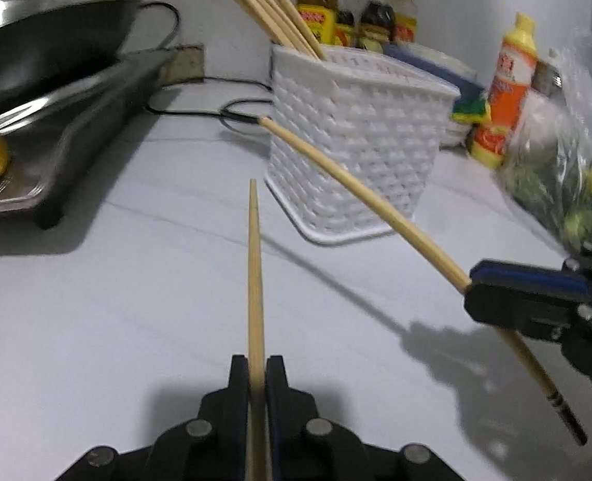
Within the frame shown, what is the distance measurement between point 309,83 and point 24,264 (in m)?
0.229

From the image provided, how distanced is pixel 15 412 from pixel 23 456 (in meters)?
0.026

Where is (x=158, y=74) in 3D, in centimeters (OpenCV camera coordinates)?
(-18.7, -24.9, 38.7)

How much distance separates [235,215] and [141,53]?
0.362m

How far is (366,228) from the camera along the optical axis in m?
0.222

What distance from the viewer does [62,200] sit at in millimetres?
213

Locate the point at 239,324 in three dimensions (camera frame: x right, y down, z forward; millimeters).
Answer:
(-30, 45, 163)

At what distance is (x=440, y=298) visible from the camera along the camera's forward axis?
0.196 meters

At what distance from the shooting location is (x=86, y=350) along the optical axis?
0.134 meters

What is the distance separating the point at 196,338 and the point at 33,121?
223mm

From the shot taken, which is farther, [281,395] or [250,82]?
[250,82]

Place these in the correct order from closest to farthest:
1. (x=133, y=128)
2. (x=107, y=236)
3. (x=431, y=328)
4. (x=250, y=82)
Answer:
(x=431, y=328)
(x=107, y=236)
(x=133, y=128)
(x=250, y=82)

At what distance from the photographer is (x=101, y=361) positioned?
0.433ft

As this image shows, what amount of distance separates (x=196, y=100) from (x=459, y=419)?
19.39 inches

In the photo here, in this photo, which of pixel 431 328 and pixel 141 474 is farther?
pixel 431 328

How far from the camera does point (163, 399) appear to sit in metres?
0.124

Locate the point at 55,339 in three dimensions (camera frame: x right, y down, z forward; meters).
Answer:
(-0.134, 0.052, 0.134)

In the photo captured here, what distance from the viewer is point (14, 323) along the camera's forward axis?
13.5 cm

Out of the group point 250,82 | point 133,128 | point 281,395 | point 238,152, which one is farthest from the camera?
point 250,82

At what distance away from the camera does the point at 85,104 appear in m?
0.198

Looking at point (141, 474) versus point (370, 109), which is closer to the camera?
point (141, 474)

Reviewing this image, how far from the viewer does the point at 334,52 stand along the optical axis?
22.0cm

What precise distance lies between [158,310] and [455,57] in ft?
2.343
